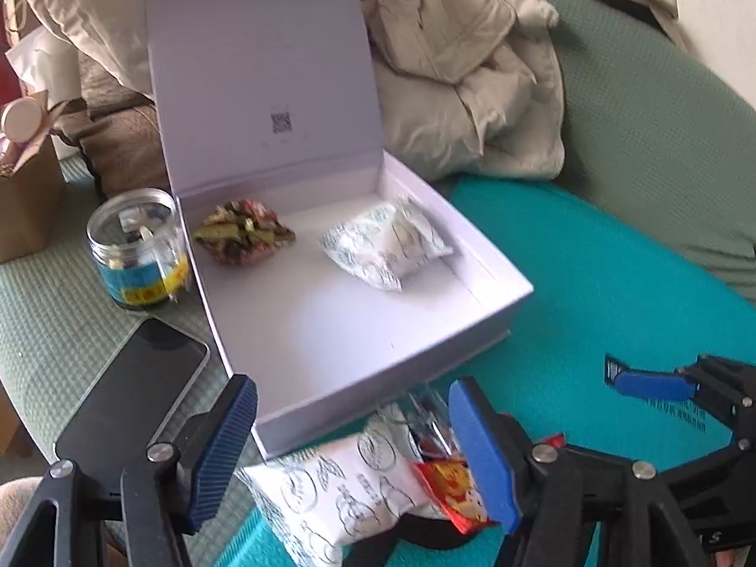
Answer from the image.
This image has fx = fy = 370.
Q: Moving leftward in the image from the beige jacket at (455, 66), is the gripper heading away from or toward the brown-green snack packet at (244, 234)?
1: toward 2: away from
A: 1
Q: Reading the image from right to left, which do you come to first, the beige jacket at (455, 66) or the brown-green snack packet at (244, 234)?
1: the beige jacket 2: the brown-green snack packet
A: 1
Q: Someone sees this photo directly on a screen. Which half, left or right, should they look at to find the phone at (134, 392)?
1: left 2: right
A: 1
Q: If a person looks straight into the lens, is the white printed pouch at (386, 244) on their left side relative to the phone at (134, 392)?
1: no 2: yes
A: 2
